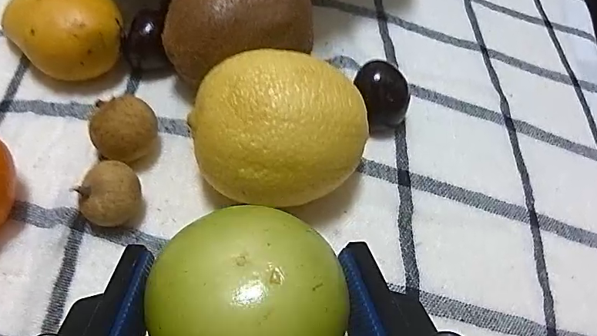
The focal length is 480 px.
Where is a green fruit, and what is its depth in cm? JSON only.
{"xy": [248, 297], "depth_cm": 8.6}
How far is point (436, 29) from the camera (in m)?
0.248
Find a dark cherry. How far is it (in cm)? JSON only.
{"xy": [381, 84], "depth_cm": 18.8}
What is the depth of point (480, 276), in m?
0.158
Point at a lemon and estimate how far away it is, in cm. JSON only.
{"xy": [278, 122], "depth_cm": 14.1}
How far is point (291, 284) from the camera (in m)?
0.088
